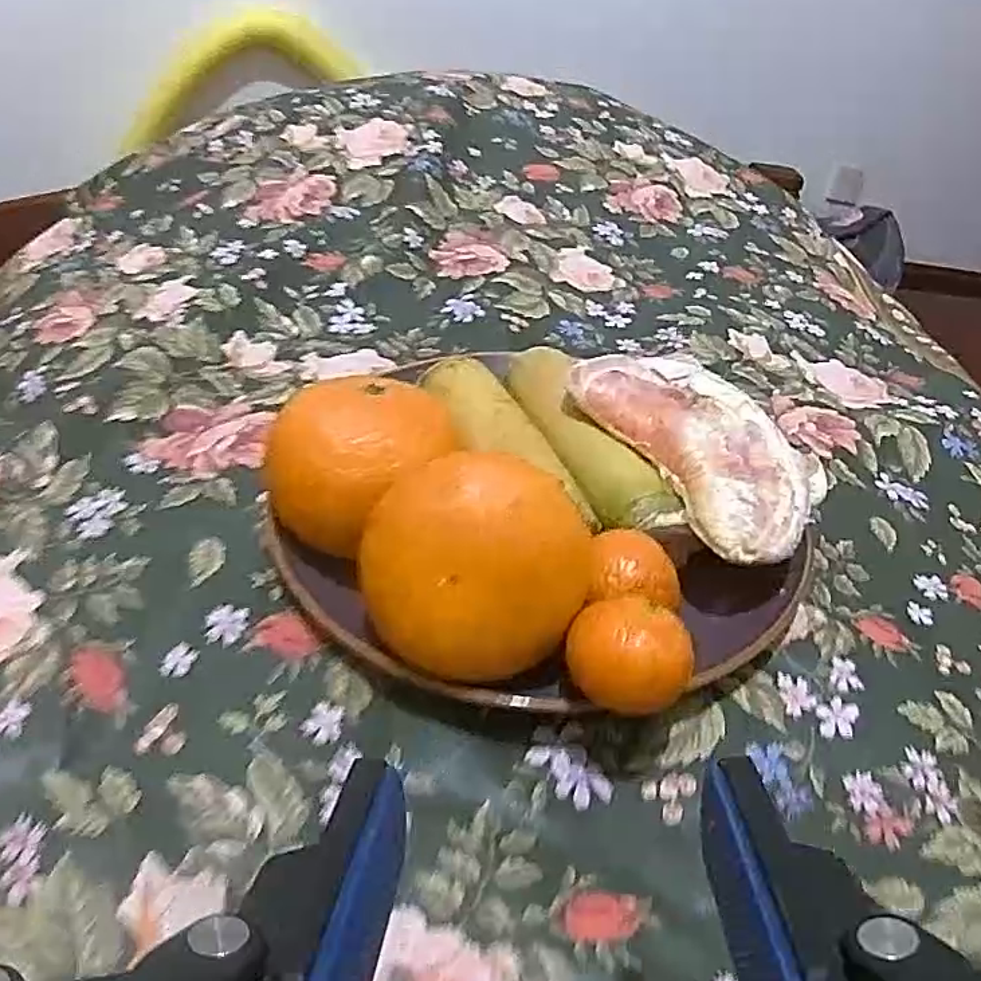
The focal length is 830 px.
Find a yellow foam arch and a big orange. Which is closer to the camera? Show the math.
Yellow foam arch: at (254, 30), depth ≈ 108.1 cm
Big orange: at (477, 545), depth ≈ 20.7 cm
Comparison: 20.7 < 108.1
Closer to the camera: big orange
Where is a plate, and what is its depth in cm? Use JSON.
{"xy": [738, 611], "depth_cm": 27.0}
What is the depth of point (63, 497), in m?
0.262
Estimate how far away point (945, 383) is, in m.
0.451
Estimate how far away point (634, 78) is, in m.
1.354
